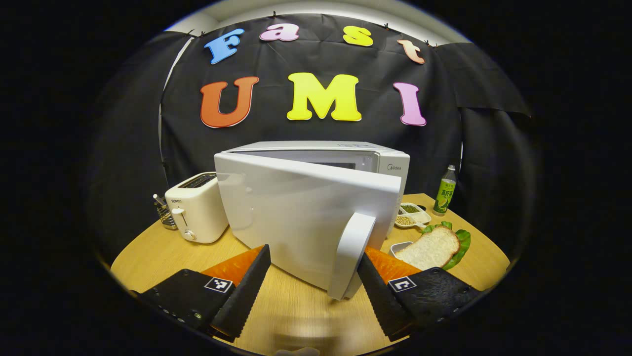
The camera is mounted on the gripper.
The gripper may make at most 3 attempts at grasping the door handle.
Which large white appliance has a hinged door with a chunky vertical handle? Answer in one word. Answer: Microwave
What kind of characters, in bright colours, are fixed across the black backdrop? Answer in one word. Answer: Letters
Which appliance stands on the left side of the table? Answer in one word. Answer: Toaster
Is it the white microwave seen at 345,158 or the green-labelled bottle seen at 446,190 that's farther from the camera? Answer: The green-labelled bottle
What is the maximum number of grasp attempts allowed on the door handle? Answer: The gripper is allowed at most 3 attempts.
How far is the green-labelled bottle seen at 446,190 located from the white toaster seen at 198,207? Answer: 69.9 centimetres
Can you tell how far the white toaster seen at 198,207 is from the camera? Answer: 26.8 centimetres
whether the point at 408,153 is farther from the viewer than the point at 411,277 Answer: Yes
